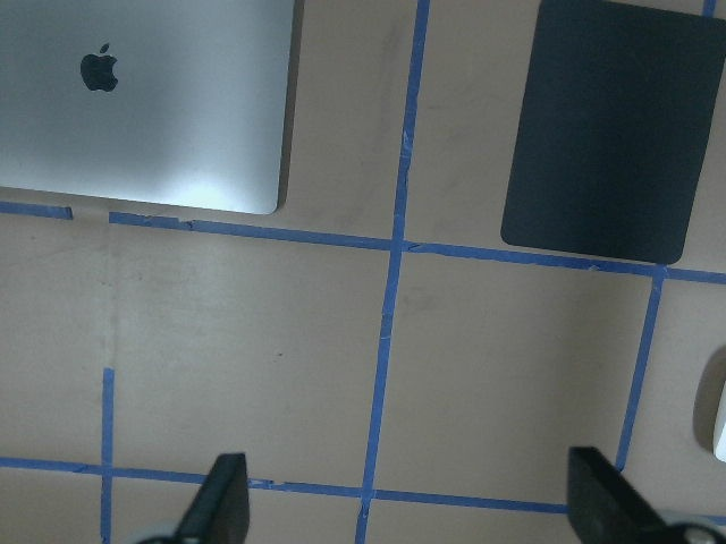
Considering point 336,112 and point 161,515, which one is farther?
point 161,515

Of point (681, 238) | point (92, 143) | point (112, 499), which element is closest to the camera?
point (92, 143)

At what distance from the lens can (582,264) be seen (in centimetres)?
47.0

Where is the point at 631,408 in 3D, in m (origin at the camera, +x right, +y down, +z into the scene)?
(0.250, 0.129, 0.495)

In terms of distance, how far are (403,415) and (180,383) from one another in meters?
0.207

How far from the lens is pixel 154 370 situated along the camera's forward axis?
48.0 cm

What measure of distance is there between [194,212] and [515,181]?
0.912 feet

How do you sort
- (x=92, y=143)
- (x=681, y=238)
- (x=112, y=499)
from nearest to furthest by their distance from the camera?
(x=92, y=143), (x=681, y=238), (x=112, y=499)

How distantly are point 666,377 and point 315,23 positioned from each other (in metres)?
0.445

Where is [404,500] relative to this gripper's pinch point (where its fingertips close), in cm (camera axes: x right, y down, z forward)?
(2.6, 16.2, 34.8)

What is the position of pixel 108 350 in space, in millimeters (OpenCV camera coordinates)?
(-232, 71, 476)

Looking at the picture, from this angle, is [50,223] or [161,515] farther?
[161,515]

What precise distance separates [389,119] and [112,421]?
1.219 ft

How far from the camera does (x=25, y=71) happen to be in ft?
1.401

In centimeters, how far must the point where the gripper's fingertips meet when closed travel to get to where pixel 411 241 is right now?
31.7

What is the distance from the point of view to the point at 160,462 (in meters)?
0.497

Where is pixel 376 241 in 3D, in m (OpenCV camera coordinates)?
(0.009, -0.026, 0.464)

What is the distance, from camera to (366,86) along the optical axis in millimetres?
441

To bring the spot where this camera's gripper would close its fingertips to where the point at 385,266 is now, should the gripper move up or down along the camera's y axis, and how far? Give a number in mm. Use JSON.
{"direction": "up", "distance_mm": 62}

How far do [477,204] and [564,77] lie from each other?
0.126 metres

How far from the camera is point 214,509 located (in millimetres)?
117

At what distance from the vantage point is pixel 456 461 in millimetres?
502

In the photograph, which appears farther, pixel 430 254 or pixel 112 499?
pixel 112 499

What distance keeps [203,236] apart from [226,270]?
0.035 metres

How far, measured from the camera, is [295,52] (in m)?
0.433

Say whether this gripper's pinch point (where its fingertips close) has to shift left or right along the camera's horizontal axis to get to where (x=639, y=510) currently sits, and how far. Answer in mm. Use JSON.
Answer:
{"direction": "right", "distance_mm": 47}

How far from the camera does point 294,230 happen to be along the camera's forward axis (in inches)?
18.13
